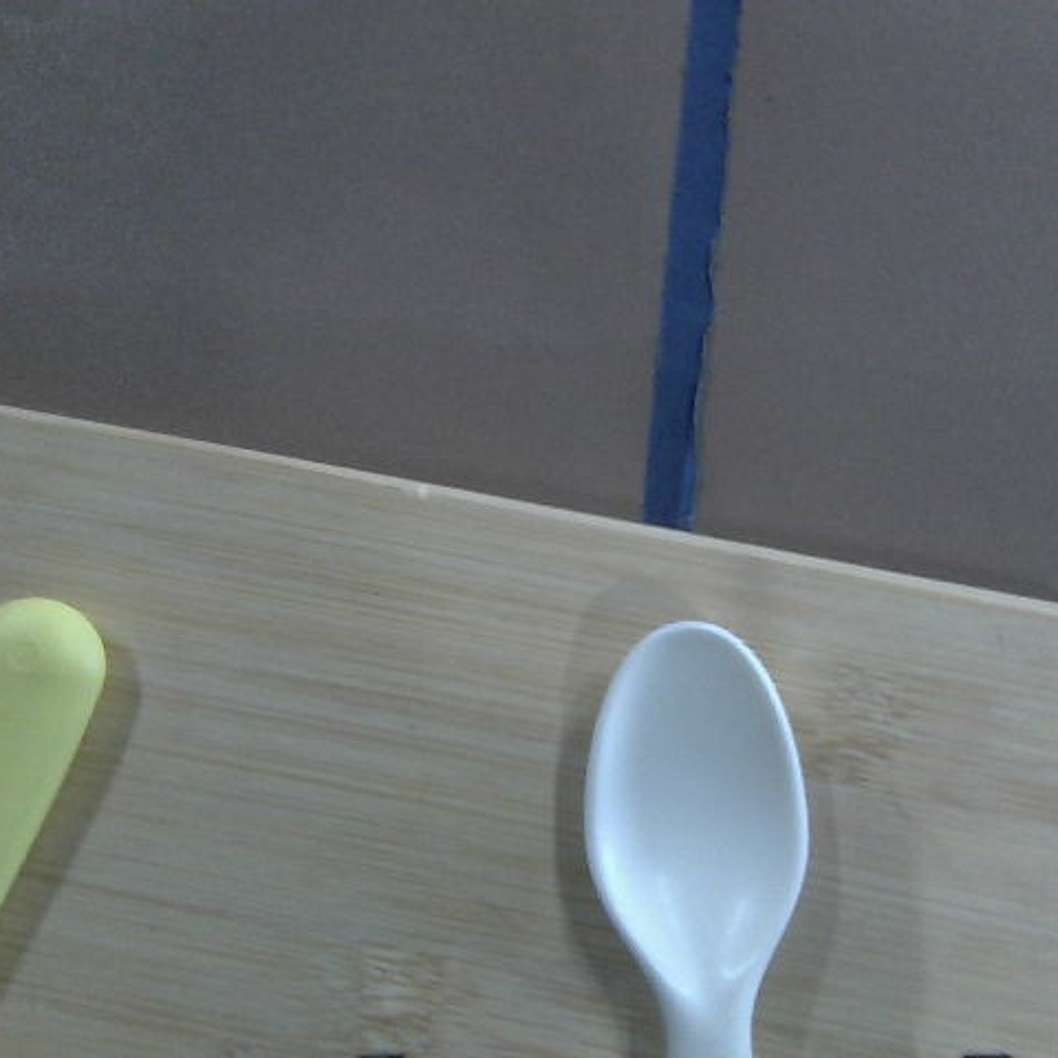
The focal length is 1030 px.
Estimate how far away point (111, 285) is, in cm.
18.9
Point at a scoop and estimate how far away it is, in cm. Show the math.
Position in the image: (693, 794)
Endpoints: (587, 839), (807, 839)
Apparent size = 807 − 587 = 220 px
True size ≈ 3.3 cm
Depth = focal length × true size ÷ apparent size = 1030 × 3.3 ÷ 220 = 15.4 cm
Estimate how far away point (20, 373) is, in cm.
18.8
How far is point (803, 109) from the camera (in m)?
0.19
